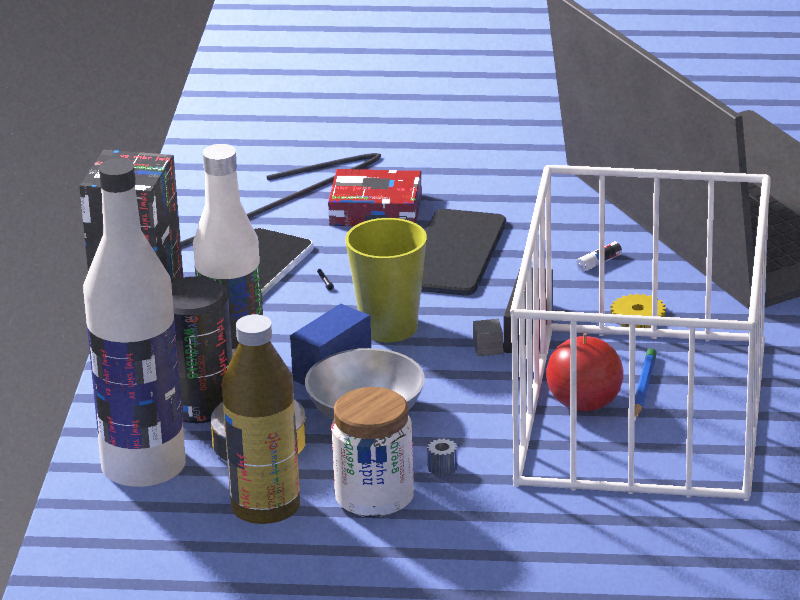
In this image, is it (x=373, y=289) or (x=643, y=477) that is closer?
(x=643, y=477)

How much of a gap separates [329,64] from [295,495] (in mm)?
886

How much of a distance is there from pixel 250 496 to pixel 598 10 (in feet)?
3.565

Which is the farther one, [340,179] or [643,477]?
[340,179]

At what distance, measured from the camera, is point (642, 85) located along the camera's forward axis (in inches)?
111.57

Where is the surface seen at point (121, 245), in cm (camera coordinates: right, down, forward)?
(-23.7, -4.6, 248.4)

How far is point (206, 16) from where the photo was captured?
487.0cm

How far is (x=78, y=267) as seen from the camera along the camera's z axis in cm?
415.7

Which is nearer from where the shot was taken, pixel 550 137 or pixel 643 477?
pixel 643 477

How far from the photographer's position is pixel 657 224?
2.710 meters

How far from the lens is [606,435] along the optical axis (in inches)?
103.66

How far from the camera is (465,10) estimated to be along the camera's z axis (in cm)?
341.9

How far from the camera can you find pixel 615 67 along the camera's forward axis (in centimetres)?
287.3

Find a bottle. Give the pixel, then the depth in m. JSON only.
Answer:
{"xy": [260, 427], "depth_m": 2.479}

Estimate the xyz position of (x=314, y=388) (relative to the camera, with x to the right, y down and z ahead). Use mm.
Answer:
(-78, 81, 2669)

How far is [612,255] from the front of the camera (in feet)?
9.510

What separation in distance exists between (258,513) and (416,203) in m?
0.554

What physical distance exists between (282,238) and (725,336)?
0.476 m
